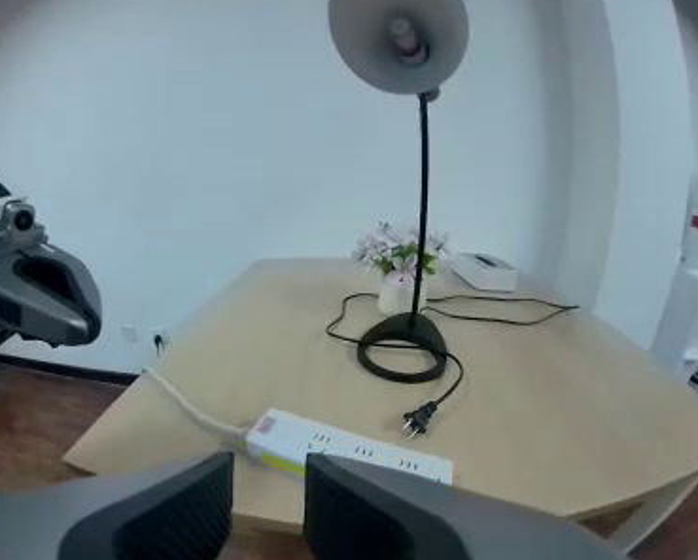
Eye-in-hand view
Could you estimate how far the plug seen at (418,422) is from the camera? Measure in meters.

About 0.310 meters from the camera.

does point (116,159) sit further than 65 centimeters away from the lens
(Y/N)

Y

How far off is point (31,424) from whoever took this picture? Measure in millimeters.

Around 858 millimeters.

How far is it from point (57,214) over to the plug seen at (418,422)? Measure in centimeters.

Around 165.6 centimeters, point to point.

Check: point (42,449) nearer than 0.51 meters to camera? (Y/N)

N

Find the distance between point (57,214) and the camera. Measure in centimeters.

It's about 91.8 centimeters away.

